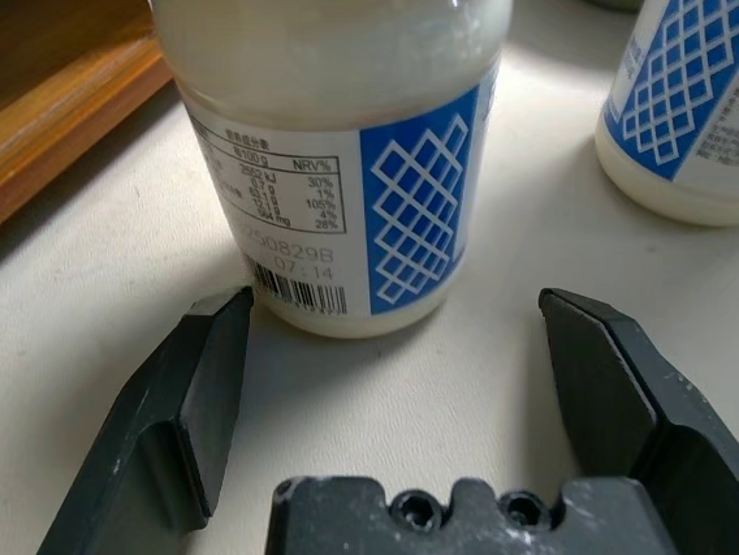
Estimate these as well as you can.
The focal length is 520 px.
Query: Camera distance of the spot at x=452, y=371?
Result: 112 millimeters
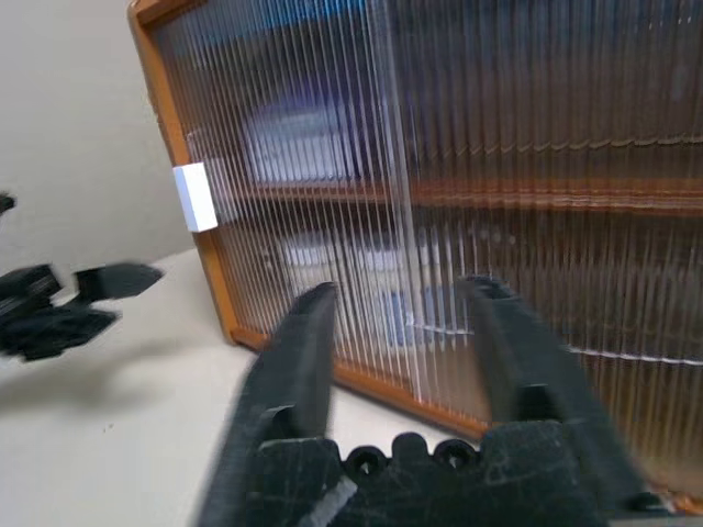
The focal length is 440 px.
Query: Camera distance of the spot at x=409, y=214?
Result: 243 millimeters
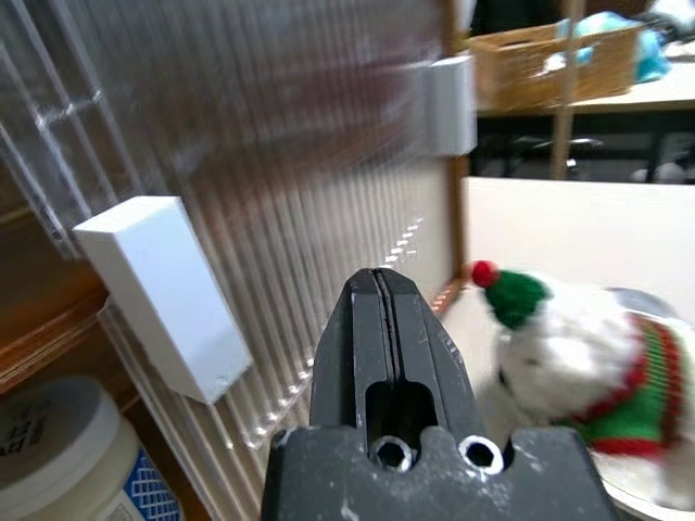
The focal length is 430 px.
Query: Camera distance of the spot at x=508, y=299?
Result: 207 millimeters
